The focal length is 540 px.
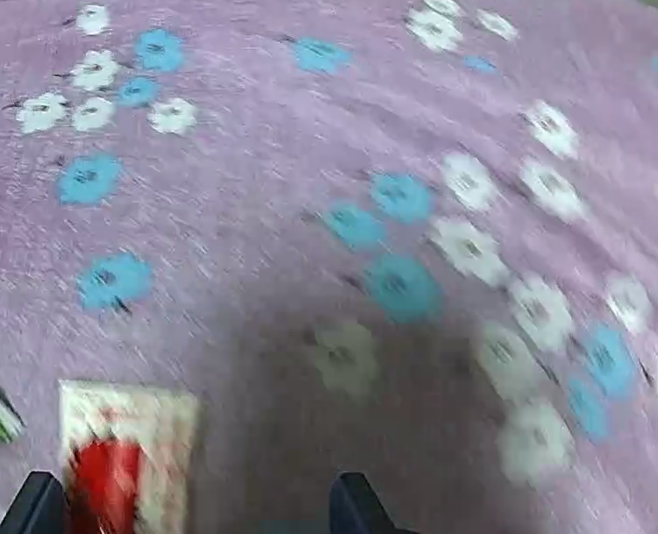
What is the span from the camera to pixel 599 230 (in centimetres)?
17.5

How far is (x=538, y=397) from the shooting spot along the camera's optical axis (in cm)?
14.4

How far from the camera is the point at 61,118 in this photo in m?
0.20

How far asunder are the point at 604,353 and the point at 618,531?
5.3cm

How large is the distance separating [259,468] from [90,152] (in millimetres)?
136

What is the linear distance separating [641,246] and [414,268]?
0.09 m

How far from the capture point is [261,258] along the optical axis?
166 millimetres

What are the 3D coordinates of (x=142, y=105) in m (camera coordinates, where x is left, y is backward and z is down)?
(0.073, -0.205, -0.068)

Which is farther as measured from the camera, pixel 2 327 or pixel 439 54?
pixel 439 54

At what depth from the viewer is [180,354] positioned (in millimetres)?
147

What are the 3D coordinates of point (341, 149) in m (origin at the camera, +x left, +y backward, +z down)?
(-0.006, -0.191, -0.042)

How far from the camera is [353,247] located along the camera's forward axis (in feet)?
0.55

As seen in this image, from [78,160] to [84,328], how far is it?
0.08 m

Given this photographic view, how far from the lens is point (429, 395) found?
144 millimetres

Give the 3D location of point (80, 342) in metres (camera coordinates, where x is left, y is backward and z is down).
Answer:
(0.073, -0.146, 0.022)

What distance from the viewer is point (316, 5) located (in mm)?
241

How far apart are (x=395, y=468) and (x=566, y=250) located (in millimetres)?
93

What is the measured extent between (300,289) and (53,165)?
0.361ft

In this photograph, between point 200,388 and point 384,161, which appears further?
point 384,161

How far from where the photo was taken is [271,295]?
0.16 metres

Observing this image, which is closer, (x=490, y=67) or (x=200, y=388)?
(x=200, y=388)

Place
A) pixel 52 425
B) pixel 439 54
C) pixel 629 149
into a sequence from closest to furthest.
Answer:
pixel 52 425
pixel 629 149
pixel 439 54

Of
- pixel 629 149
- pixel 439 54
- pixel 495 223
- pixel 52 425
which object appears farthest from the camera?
pixel 439 54
